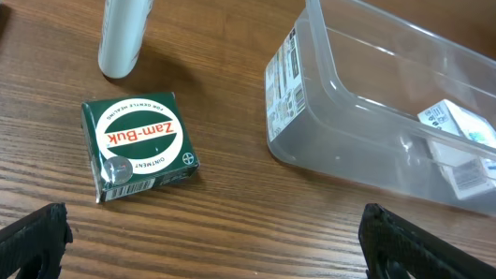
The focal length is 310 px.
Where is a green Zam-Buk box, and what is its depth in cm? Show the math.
Pixel: (141, 152)
Opposite edges: (89, 153), (187, 134)
Size in the image = √((187 - 89)² + (153 - 134)²) = 100 px
True size ≈ 6.2 cm
Depth = focal length · true size / size in the image = 310 · 6.2 / 100 = 19.2 cm
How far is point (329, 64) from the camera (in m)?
0.191
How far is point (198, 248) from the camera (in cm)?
19.7
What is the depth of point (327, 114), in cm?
19.2
